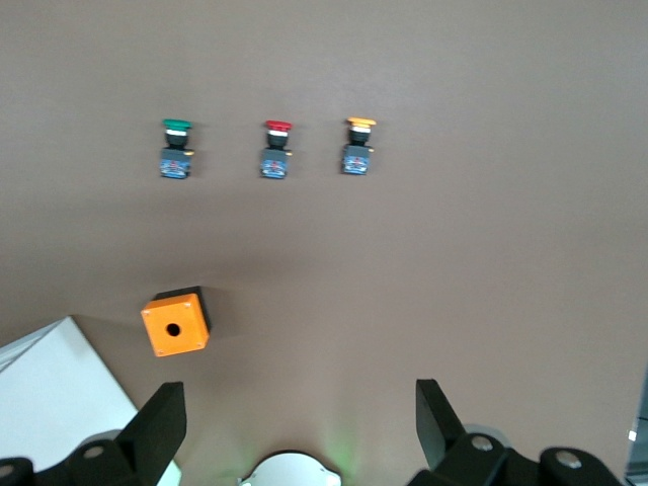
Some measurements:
sensor-to-green-capped button located at <174, 147> distance: 546 mm
distant one of point <338, 429>, point <424, 399>: point <338, 429>
point <413, 21> distance from lens: 534 mm
